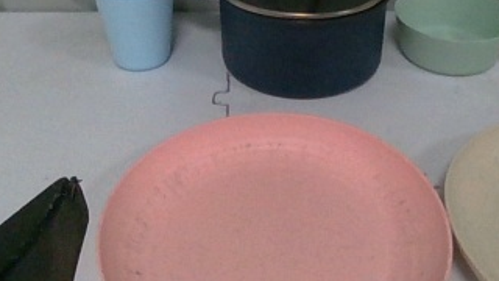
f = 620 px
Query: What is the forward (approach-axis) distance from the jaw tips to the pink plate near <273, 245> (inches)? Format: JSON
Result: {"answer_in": 8.7}
